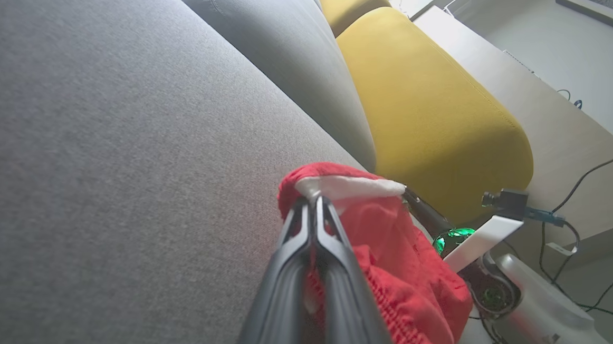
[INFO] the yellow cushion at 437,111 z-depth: 27 in
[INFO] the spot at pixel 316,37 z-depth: 28 in
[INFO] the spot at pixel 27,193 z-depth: 3 in
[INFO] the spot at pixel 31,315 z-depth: 3 in
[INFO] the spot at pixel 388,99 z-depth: 32 in
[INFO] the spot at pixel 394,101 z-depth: 31 in
